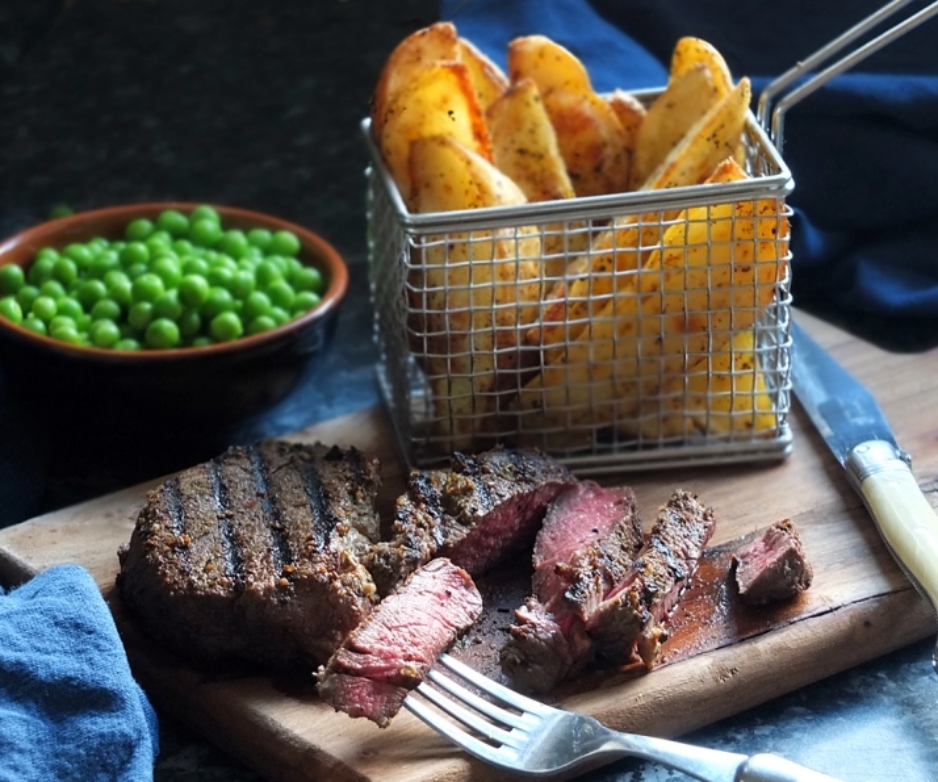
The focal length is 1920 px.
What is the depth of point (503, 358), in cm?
56.9
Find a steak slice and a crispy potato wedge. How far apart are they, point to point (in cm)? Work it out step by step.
Steak slice: pixel (256, 555), depth ≈ 49.5 cm
Crispy potato wedge: pixel (468, 288), depth ≈ 55.5 cm
Gap across the image ≈ 9.0 cm
Depth gap = 55.5 − 49.5 = 6.0 cm
Total distance = √(gap across the image² + depth gap²) = √(9.0² + 6.0²) = 10.8 cm
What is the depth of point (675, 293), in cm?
55.6
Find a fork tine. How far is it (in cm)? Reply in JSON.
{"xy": [493, 686], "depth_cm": 47.5}
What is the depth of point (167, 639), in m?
0.500
